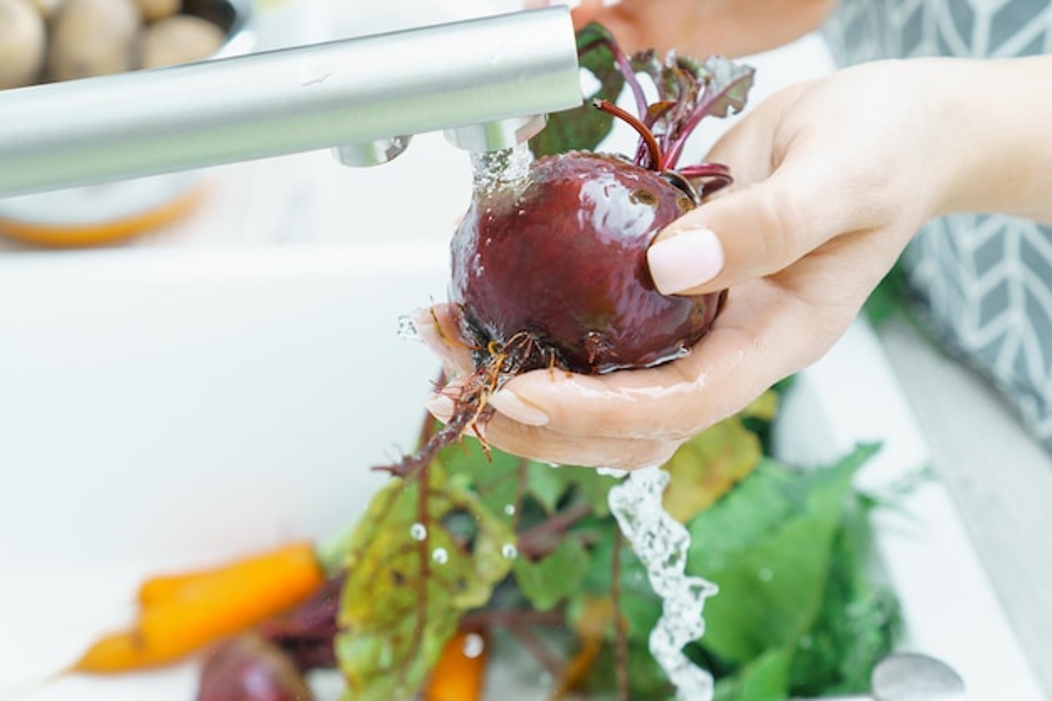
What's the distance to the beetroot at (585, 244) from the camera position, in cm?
52.3
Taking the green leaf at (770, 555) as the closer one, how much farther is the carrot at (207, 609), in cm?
13.1
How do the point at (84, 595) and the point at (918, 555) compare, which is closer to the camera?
point at (918, 555)
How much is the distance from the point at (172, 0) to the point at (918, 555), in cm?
46.1
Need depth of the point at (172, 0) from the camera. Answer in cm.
88.1
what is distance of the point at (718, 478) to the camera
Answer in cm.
76.2
